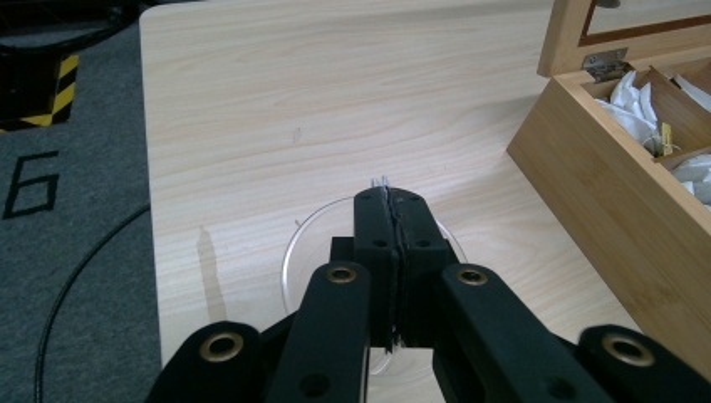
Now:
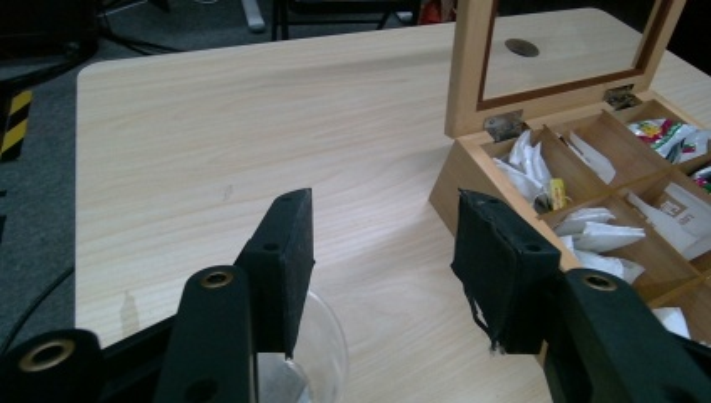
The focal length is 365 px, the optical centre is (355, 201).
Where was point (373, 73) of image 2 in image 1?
[439, 21]
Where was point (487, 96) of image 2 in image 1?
[591, 30]
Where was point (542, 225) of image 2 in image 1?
[660, 169]
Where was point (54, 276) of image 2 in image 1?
[103, 233]
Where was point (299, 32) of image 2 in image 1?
out of view
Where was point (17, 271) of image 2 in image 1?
[70, 226]
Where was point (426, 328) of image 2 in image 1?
[511, 279]
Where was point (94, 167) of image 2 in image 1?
[162, 105]
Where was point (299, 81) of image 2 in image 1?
[362, 28]
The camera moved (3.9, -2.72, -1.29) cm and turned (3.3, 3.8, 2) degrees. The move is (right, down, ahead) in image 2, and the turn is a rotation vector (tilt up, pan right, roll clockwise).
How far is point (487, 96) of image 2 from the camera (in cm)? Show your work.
Same point in image 1: (591, 30)
Lens distortion: small
Without the rotation = (591, 30) rotated by (-3.3, -3.8, -2) degrees = (548, 54)
Disparity in x = 548 - 487 = 61 px
Pixels from centre = 548 - 355 = 193 px
Depth = (focal length · move right - pixels from centre · move ahead) / disparity = (365 · 3.9 - 193 · (-1.29)) / 61 = (1423.5 - (-248.97)) / 61 = 1672.47 / 61 = 27.4 cm
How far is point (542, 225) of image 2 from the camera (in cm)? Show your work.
Same point in image 1: (660, 169)
Lens distortion: small
Without the rotation = (660, 169) rotated by (-3.3, -3.8, -2) degrees = (619, 182)
Disparity in x = 619 - 542 = 77 px
Pixels from centre = 619 - 355 = 264 px
Depth = (focal length · move right - pixels from centre · move ahead) / disparity = (365 · 3.9 - 264 · (-1.29)) / 77 = (1423.5 - (-340.56)) / 77 = 1764.06 / 77 = 22.9 cm
